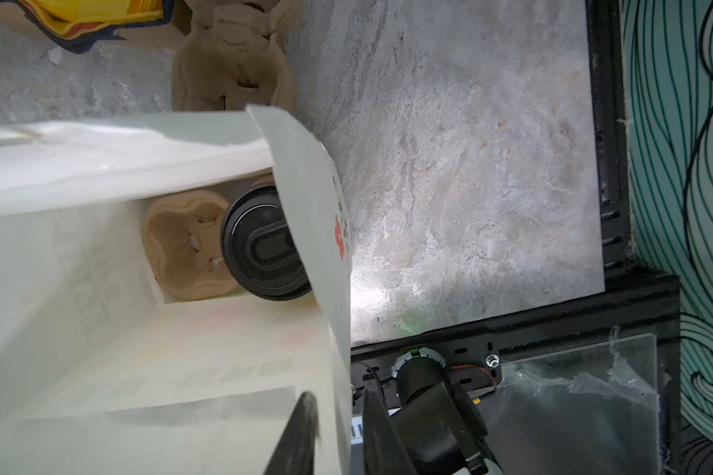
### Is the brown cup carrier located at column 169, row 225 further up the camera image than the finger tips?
yes

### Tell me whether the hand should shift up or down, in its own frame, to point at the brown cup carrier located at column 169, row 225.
down

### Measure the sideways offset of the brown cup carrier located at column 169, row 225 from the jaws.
left by 0.171 meters

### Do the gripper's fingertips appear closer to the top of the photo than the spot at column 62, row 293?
no

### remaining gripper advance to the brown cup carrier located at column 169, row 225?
0.203 meters

